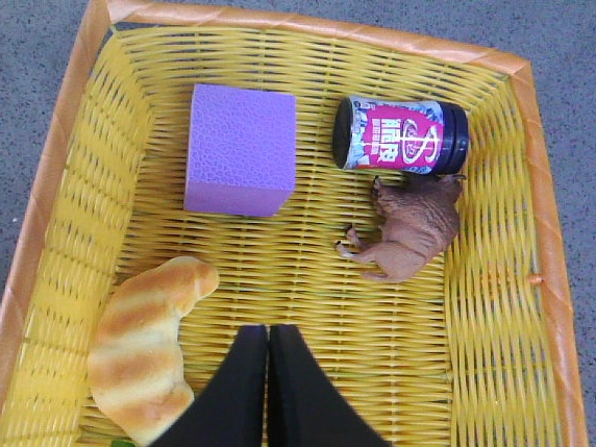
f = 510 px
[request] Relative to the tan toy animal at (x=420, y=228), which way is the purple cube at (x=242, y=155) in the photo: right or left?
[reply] Left
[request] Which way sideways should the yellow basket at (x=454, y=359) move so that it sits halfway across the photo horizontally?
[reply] Left
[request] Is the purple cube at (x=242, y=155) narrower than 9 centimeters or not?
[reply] Yes
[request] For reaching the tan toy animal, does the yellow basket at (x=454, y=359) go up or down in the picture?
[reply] Up
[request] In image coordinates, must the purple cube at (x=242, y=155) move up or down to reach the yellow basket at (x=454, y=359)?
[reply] Down
